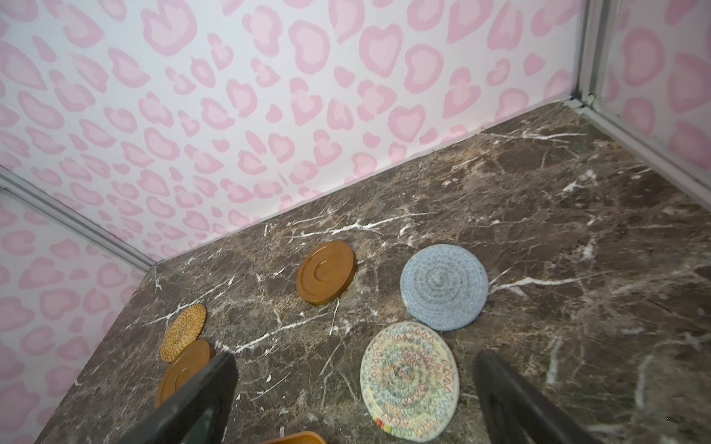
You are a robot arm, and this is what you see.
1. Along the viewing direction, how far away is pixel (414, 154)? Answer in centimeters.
54.1cm
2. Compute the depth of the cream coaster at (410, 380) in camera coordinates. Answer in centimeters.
26.4cm
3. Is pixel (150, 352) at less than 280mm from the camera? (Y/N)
N
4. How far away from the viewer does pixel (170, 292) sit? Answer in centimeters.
63.1cm
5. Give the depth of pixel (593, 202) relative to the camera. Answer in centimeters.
29.3cm
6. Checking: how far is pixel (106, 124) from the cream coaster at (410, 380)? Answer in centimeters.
71.8cm
